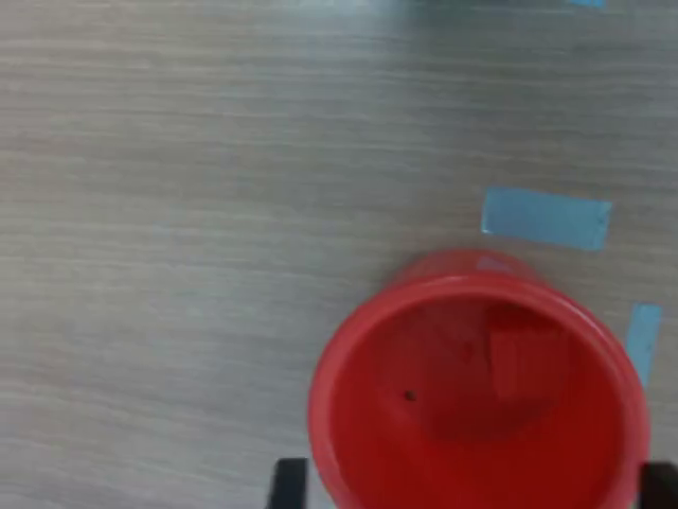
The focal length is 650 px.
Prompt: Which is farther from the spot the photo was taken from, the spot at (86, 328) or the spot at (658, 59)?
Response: the spot at (86, 328)

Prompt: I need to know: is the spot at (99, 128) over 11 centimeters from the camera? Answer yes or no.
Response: yes

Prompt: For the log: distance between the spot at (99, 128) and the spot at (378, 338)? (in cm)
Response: 13.9 centimeters

